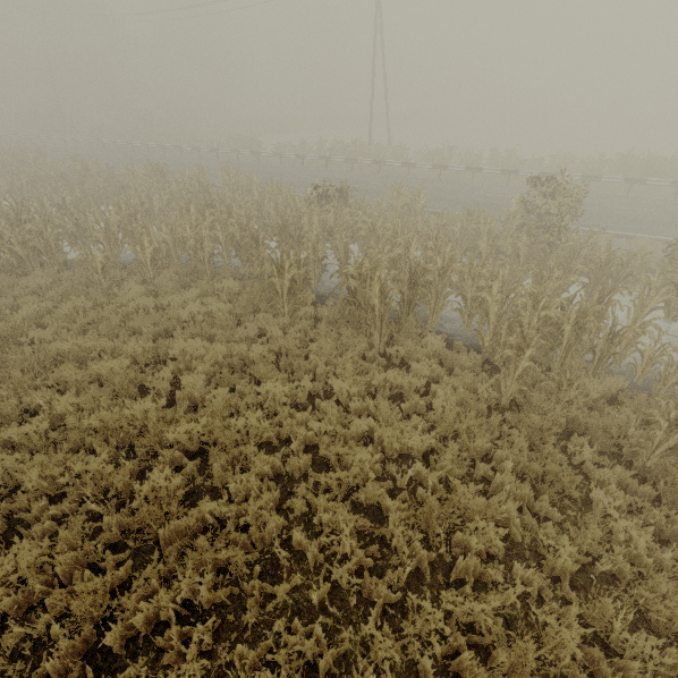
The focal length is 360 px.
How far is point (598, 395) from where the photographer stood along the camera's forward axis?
21.0 feet

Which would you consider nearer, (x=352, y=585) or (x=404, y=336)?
(x=352, y=585)

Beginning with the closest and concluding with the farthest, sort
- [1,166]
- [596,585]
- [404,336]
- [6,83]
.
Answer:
1. [596,585]
2. [404,336]
3. [1,166]
4. [6,83]

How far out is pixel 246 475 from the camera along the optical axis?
5.32m

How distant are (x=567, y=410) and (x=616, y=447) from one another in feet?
2.79

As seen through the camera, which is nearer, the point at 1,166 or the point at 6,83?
the point at 1,166

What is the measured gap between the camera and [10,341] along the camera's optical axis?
800cm

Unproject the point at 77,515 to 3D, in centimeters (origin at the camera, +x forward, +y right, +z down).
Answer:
(503, -359, 242)

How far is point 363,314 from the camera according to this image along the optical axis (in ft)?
26.0

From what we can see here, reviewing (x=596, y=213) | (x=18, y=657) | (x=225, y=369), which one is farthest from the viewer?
(x=596, y=213)

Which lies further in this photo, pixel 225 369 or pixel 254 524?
pixel 225 369

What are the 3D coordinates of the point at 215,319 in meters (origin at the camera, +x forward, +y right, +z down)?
(8.40, -2.85, -0.47)

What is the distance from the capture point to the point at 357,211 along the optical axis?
1224 cm

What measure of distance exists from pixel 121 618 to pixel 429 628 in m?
3.20

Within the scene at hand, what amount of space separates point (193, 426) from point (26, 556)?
2.25m

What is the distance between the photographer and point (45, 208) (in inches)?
551

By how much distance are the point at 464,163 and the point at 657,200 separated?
10.9 m

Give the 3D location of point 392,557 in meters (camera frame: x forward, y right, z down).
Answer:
(4.58, 0.67, 2.71)

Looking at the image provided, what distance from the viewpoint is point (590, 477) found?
5546mm

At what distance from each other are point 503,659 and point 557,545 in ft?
4.63
